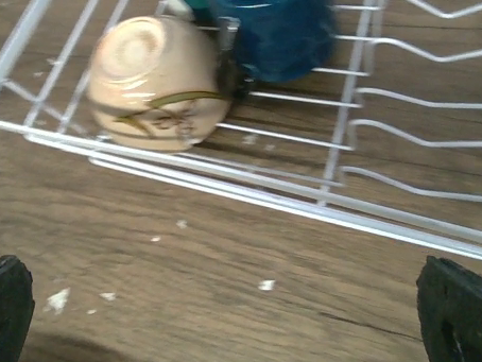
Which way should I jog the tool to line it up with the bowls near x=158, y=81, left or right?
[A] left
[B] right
[A] left

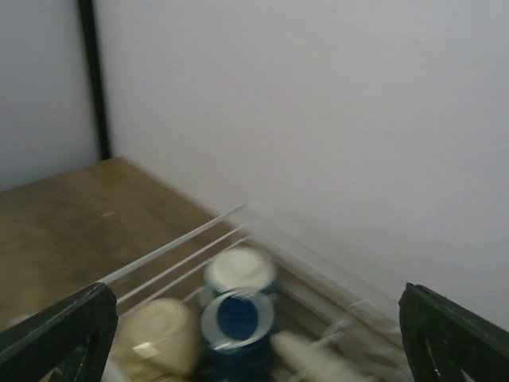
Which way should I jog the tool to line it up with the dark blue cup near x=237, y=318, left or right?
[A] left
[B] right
[A] left

